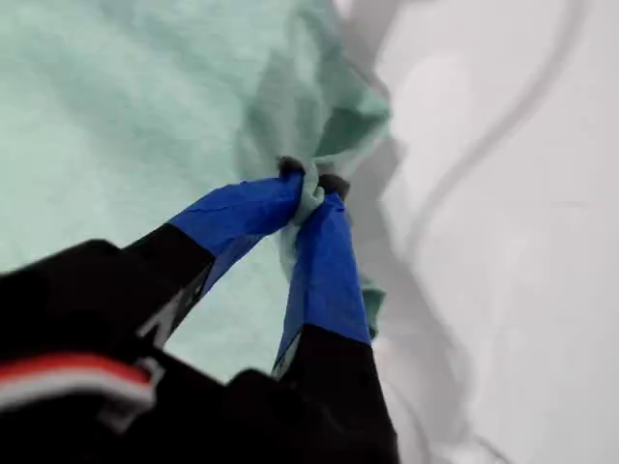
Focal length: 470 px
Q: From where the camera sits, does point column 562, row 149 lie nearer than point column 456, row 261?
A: Yes
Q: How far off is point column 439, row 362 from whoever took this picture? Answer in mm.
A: Roughly 290 millimetres
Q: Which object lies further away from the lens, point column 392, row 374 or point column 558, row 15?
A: Point column 392, row 374
